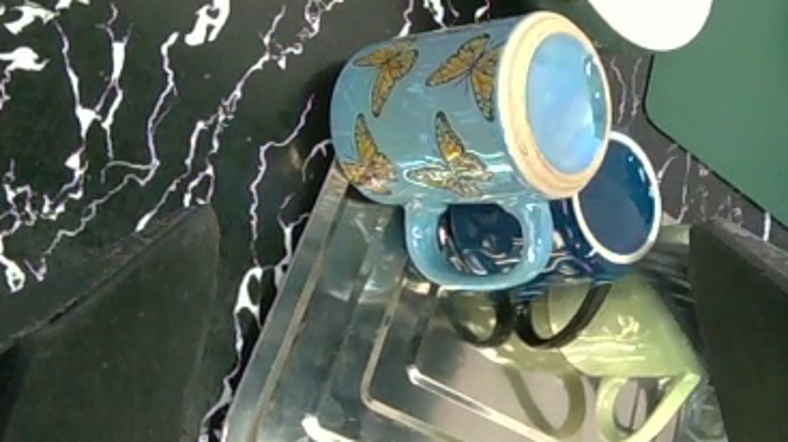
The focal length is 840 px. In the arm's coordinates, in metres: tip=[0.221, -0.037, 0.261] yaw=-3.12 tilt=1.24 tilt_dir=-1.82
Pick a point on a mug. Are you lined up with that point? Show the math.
Mug: pixel (488, 112)
Going straight down, the gripper lands at: (79, 302)
Gap right in the picture ≈ 0.122 m
Gap up in the picture ≈ 0.079 m
Picture right, in the arm's axes = (cos(yaw), sin(yaw)) = (cos(-3.12), sin(-3.12)) = (-1.000, -0.022)
Picture up, in the arm's axes = (-sin(yaw), cos(yaw)) = (0.022, -1.000)
Move = gap right * picture right + gap up * picture up = 0.122 * (-1.000, -0.022) + 0.079 * (0.022, -1.000) = (-0.120, -0.082) m
Goal = tip + move = (0.221, -0.037) + (-0.120, -0.082) = (0.101, -0.119) m
Distance to move = sqrt((-0.120)^2 + (-0.082)^2) = 0.145 m
Lined up (within 0.02 m)? 0.145 >= 0.02, so no
